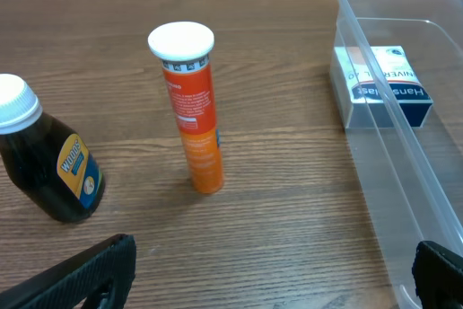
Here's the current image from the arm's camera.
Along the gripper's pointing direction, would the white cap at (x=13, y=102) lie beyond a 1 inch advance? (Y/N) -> Y
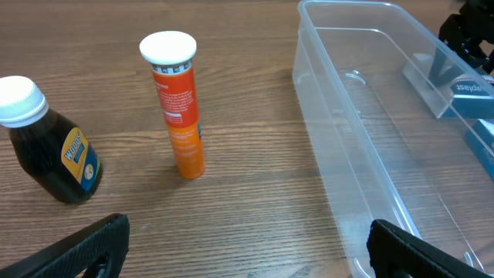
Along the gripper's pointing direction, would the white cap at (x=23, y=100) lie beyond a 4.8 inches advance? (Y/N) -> N
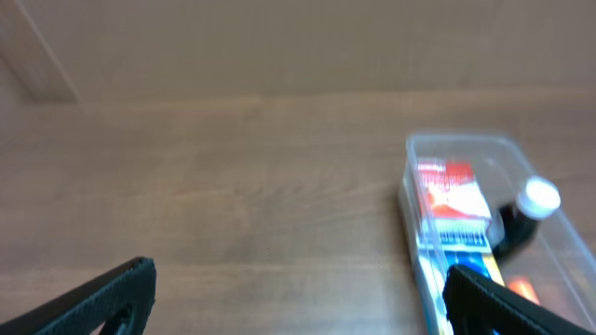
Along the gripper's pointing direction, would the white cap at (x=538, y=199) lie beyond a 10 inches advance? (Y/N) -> N
